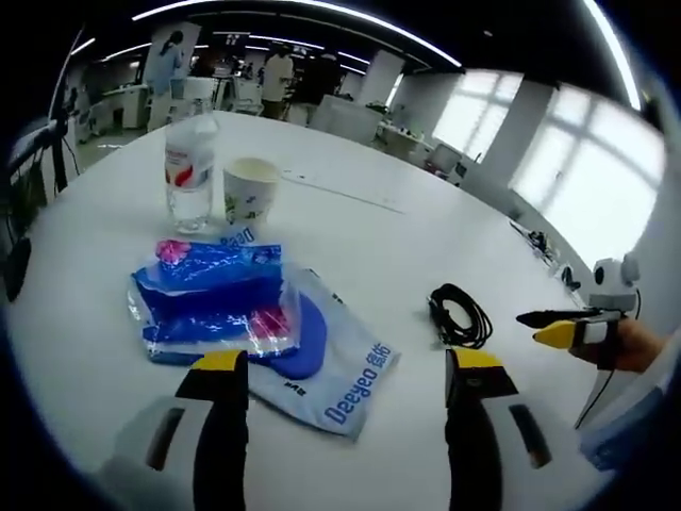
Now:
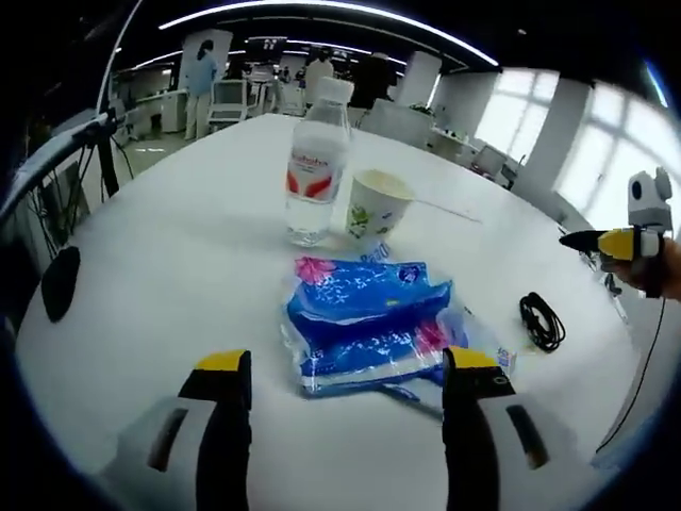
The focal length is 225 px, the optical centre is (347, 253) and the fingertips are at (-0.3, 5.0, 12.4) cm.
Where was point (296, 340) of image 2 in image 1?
[141, 308]
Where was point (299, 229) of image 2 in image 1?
[178, 217]
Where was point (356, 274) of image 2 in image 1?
[209, 255]
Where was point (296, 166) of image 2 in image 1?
[167, 160]
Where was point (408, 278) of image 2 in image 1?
[257, 260]
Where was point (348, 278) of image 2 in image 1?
[201, 258]
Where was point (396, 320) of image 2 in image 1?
[227, 299]
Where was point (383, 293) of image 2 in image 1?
[228, 273]
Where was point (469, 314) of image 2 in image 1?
[339, 303]
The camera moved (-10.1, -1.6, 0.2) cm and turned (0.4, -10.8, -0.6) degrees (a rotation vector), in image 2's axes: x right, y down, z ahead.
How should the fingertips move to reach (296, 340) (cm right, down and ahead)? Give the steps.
Match in image 1: (141, 308)
Lens distortion: too large to triangulate
Estimated depth: about 14.1 cm
Right of the camera: about -3.4 cm
Down from the camera: about 5.9 cm
From the fingertips = (right, down, depth) - fingertips = (-3.4, 5.9, 14.1) - (-0.3, 5.0, 12.4) = (-3.1, 0.9, 1.7) cm
Between the fingers? no
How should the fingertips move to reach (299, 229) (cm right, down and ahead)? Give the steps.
Match in image 1: (178, 217)
Lens distortion: too large to triangulate
Estimated depth: about 23.3 cm
Right of the camera = (x - centre x) * depth / focal length = (299 - 347) * 23.3 / 225 = -5.0 cm
Down from the camera = (y - centre y) * depth / focal length = (229 - 253) * 23.3 / 225 = -2.5 cm
From the fingertips = (right, down, depth) - fingertips = (-5.0, -2.5, 23.3) - (-0.3, 5.0, 12.4) = (-4.7, -7.5, 10.9) cm
Between the fingers? no
